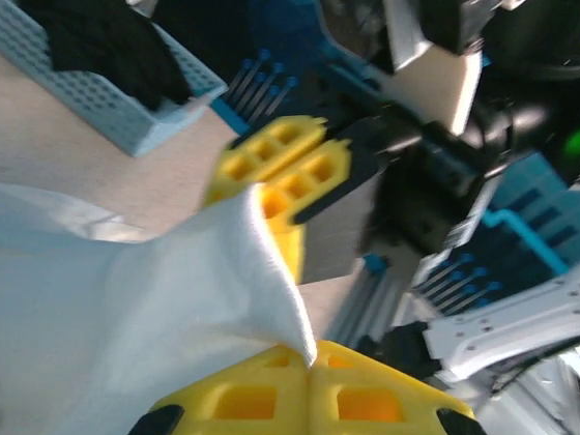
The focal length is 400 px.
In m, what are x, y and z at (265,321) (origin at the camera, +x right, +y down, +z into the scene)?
(-0.006, 0.025, 0.097)

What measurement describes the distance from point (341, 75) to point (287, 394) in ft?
0.485

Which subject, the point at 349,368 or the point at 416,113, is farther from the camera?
the point at 416,113

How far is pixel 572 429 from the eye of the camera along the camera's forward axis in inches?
33.05

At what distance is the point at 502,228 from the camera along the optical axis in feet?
2.241

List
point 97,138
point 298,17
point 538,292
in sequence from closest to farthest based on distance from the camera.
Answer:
point 538,292, point 97,138, point 298,17

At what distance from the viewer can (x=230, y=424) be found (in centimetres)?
6.0

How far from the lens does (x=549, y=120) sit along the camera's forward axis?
199 millimetres

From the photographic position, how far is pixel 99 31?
1.823 feet

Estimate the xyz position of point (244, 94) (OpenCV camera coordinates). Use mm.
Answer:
(-89, -245, 805)

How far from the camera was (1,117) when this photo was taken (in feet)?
1.614

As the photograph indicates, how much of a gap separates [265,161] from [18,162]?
1.430 ft

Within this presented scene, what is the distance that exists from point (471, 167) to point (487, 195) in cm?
1.5

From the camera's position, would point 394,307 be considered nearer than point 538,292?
No

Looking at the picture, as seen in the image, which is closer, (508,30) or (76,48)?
(508,30)

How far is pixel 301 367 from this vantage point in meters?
0.077

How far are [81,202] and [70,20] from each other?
24.3 cm

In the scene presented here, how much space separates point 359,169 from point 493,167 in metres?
0.048

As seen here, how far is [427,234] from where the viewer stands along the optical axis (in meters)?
0.160

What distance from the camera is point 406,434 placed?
0.057m

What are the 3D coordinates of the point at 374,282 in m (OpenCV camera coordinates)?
(0.157, 0.120, 0.743)

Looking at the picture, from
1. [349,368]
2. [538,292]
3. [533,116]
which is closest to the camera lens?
[349,368]

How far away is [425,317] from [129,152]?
596 mm
